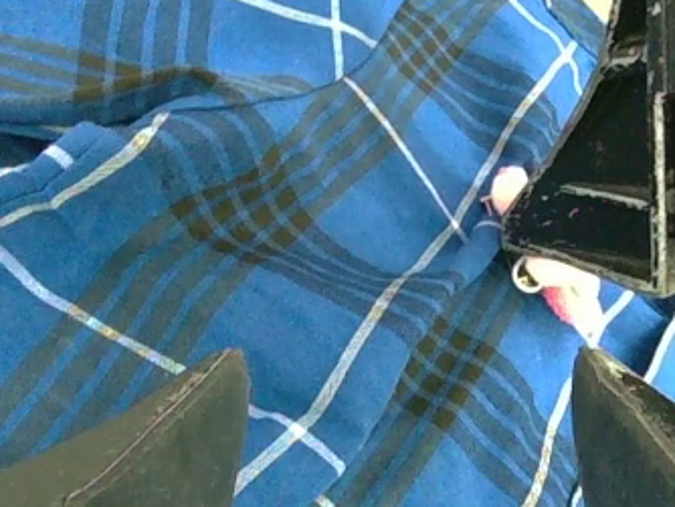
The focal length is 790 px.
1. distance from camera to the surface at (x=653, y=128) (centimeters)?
Roughly 19.7 centimeters from the viewpoint.
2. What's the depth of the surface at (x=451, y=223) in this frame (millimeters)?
289 millimeters, roughly.
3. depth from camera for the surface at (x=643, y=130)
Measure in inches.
Somewhere near 8.5 inches.
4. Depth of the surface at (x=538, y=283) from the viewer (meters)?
0.282 meters.
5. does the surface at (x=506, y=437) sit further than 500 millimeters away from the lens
no
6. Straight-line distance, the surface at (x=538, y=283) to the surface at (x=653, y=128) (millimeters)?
Just about 96 millimeters.
